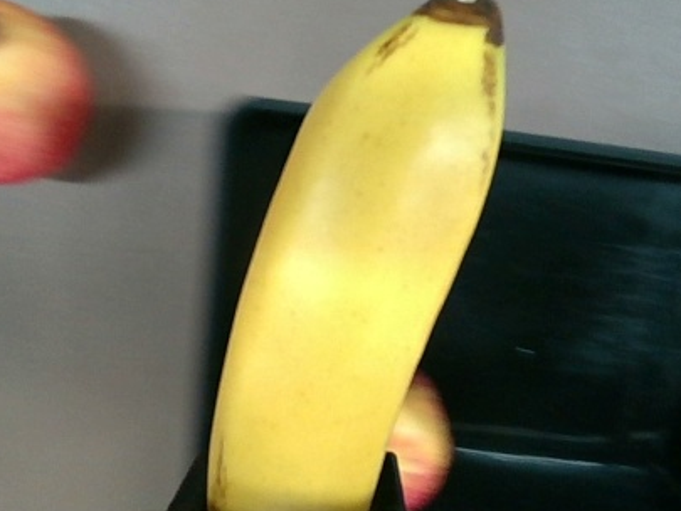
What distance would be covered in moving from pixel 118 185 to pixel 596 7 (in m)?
0.251

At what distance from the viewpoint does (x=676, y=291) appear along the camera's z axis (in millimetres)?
348

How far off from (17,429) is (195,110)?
21.2 centimetres

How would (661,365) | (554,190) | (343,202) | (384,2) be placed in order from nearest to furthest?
1. (343,202)
2. (384,2)
3. (554,190)
4. (661,365)

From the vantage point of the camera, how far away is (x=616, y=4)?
1.019 feet

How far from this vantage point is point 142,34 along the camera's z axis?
0.314 meters

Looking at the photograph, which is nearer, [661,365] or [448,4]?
[448,4]

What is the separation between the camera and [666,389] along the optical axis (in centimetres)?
36.3

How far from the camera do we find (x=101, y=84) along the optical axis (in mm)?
320

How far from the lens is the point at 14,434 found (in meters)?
0.371

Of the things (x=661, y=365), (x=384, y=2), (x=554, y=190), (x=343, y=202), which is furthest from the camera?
(x=661, y=365)

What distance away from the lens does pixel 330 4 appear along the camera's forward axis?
311 mm

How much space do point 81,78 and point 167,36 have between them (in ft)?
0.170

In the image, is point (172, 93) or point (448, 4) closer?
point (448, 4)

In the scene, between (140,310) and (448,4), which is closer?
(448,4)

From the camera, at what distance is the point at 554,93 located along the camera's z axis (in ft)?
1.054

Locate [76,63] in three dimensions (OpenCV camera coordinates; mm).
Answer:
(-115, -84, 282)

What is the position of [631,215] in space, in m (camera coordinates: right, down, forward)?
(0.150, -0.020, 0.337)

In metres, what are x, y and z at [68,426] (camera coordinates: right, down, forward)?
(-0.156, 0.098, 0.370)

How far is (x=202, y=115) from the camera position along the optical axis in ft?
1.064

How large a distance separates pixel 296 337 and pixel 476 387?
0.271m

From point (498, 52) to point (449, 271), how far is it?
0.037 m

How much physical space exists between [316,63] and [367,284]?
0.233m
